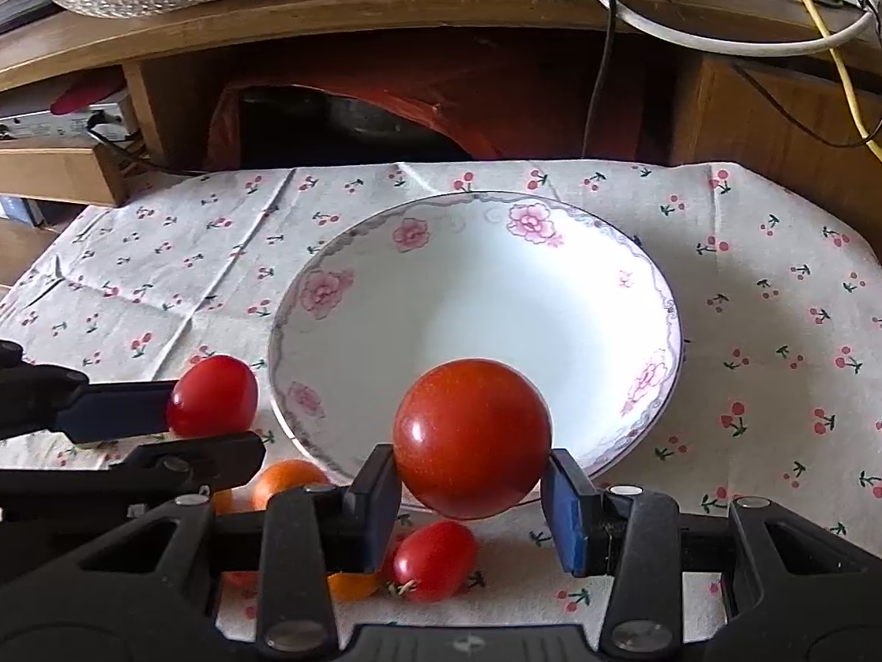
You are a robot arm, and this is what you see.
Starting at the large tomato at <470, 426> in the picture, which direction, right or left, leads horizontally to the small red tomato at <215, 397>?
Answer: left
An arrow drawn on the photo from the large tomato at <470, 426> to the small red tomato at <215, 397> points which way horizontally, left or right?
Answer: left
